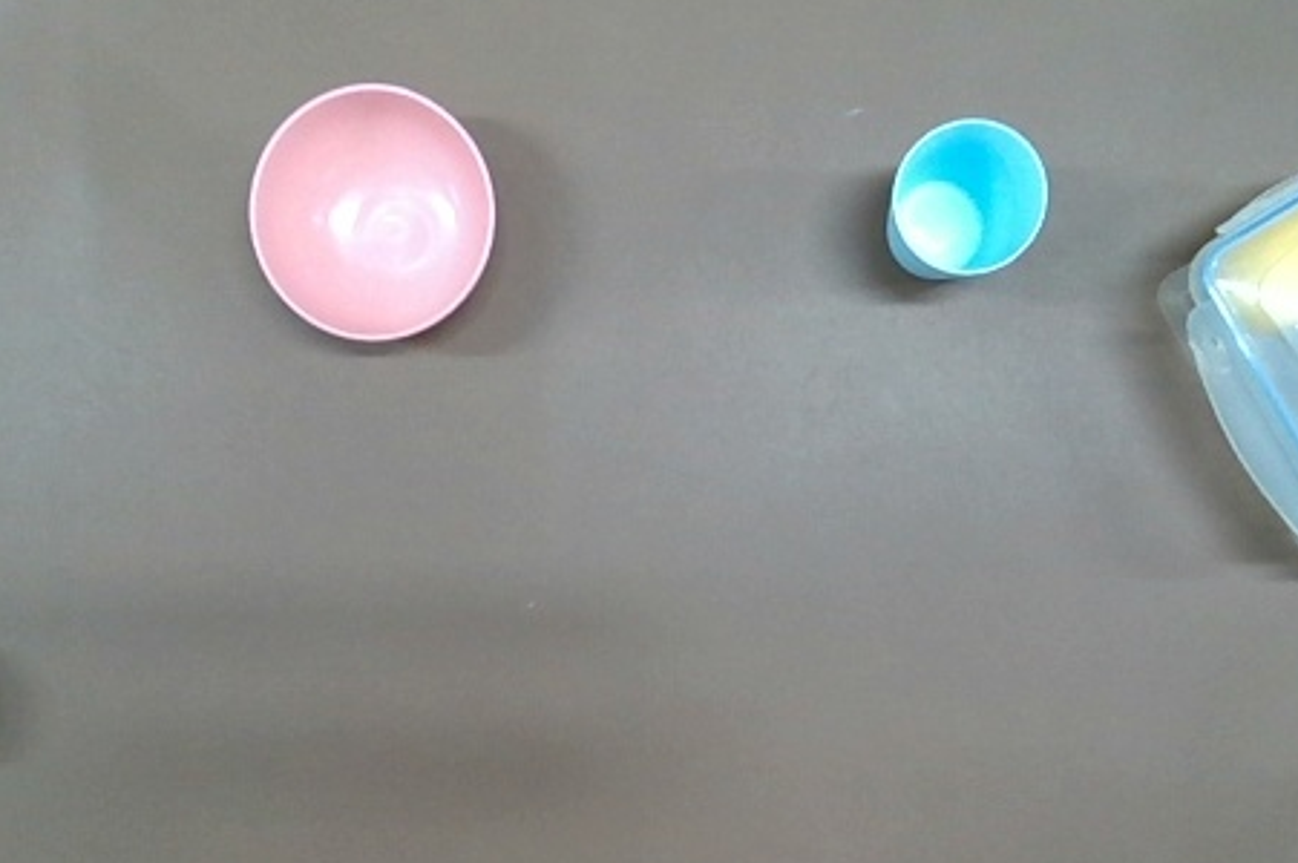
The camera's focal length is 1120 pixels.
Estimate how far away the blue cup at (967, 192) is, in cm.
62.9
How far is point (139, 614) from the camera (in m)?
0.686
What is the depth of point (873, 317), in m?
0.640
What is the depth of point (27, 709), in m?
0.698
